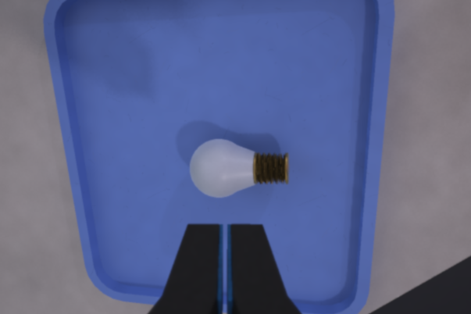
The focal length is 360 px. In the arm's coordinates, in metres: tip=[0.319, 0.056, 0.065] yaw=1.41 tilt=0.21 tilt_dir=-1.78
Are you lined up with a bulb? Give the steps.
Bulb: at (234, 168)
Spot straight below the gripper: (262, 161)
Offset right in the image ≈ -0.013 m
Offset up in the image ≈ -0.001 m
Image right, in the arm's axes = (cos(yaw), sin(yaw)) = (cos(1.41), sin(1.41)) = (0.160, 0.987)
Image up, in the arm's axes = (-sin(yaw), cos(yaw)) = (-0.987, 0.160)
Move = offset right × image right + offset up × image up = -0.013 × (0.160, 0.987) + (-0.001) × (-0.987, 0.160) = (-0.001, -0.013) m
Goal = tip + move = (0.319, 0.056) + (-0.001, -0.013) = (0.318, 0.043) m
Length of the move = √((-0.001)² + (-0.013)²) = 0.013 m
Lined up (within 0.02 m)? 0.013 < 0.02, so yes
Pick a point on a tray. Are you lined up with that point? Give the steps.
Tray: at (239, 87)
Spot straight below the gripper: (262, 161)
Offset right in the image ≈ -0.017 m
Offset up in the image ≈ 0.035 m
Image right, in the arm's axes = (cos(yaw), sin(yaw)) = (cos(1.41), sin(1.41)) = (0.160, 0.987)
Image up, in the arm's axes = (-sin(yaw), cos(yaw)) = (-0.987, 0.160)
Move = offset right × image right + offset up × image up = -0.017 × (0.160, 0.987) + 0.035 × (-0.987, 0.160) = (-0.037, -0.011) m
Goal = tip + move = (0.319, 0.056) + (-0.037, -0.011) = (0.282, 0.045) m
Length of the move = √((-0.037)² + (-0.011)²) = 0.039 m
Lined up (within 0.02 m)? 0.039 ≥ 0.02, so no
